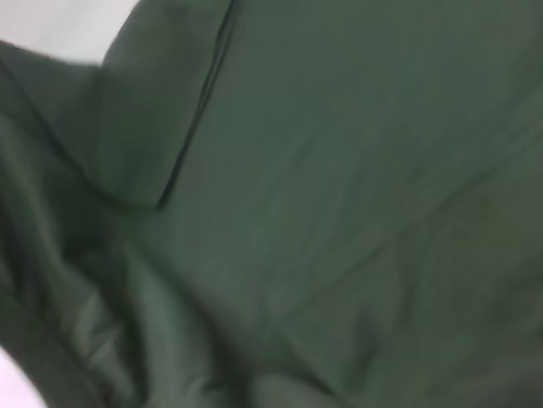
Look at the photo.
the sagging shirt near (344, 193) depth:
0.344 m
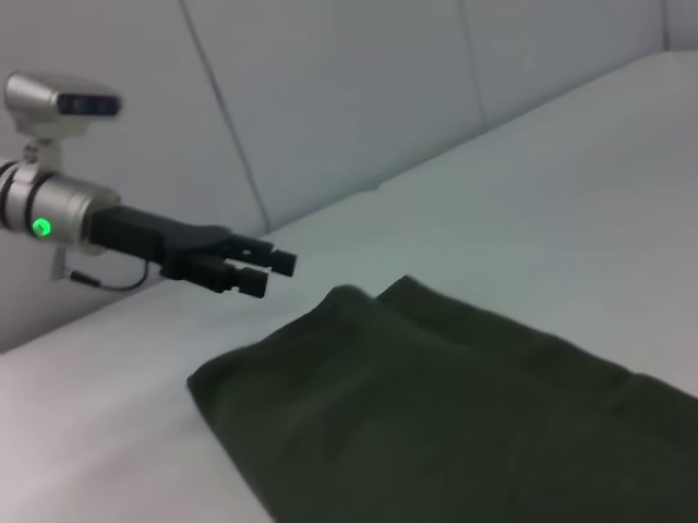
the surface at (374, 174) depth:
0.972 m
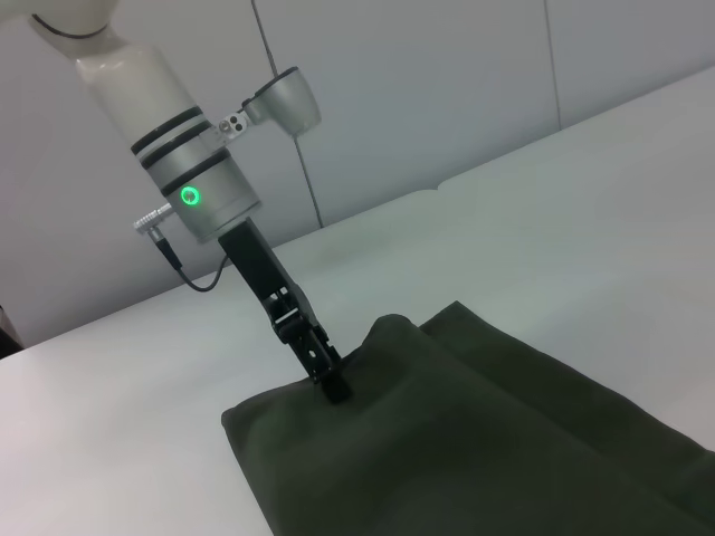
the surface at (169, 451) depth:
0.538 m
